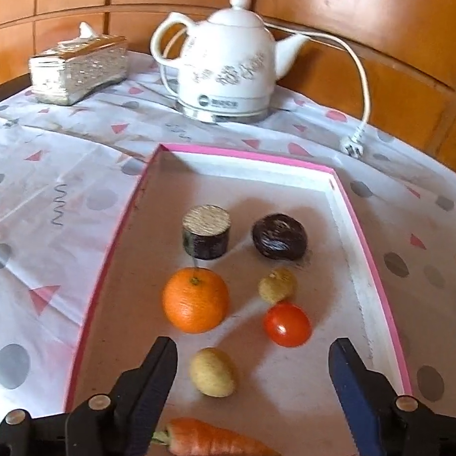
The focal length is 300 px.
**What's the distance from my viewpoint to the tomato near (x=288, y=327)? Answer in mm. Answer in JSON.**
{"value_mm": 177}

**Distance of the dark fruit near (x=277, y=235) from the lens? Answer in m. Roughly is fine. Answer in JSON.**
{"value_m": 0.23}

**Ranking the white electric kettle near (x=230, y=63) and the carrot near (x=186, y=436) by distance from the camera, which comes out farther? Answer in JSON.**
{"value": "white electric kettle"}

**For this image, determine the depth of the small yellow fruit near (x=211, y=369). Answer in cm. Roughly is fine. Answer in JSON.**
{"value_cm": 15}

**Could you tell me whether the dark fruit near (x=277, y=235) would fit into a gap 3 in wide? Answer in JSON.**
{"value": true}

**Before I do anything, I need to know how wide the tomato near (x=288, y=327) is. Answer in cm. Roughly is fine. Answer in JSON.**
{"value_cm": 3}

